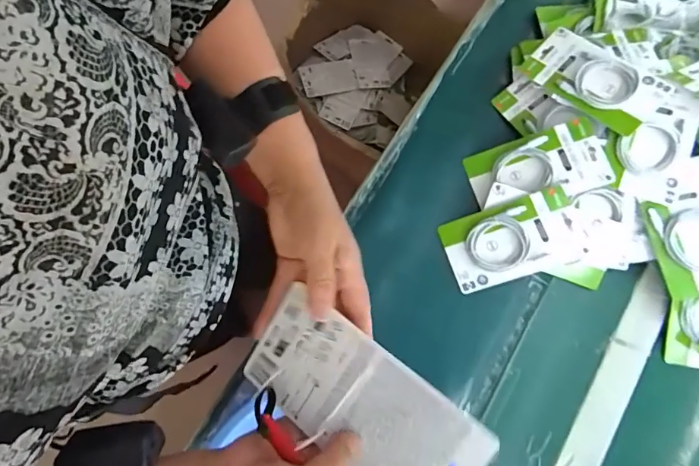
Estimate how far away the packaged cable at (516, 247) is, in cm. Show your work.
Endpoints: (440, 243), (568, 205)
True size ≈ 18.9 cm
Size in the image = √((568 − 440)² + (243 − 205)²) = 134 px
Focal length ≈ 460 px
Depth = focal length × true size / size in the image = 460 × 18.9 / 134 = 64.9 cm
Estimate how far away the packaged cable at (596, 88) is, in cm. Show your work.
Endpoints: (538, 43), (652, 112)
True size ≈ 19.6 cm
Size in the image = √((652 − 538)² + (112 − 43)²) = 133 px
Depth = focal length × true size / size in the image = 460 × 19.6 / 133 = 67.8 cm
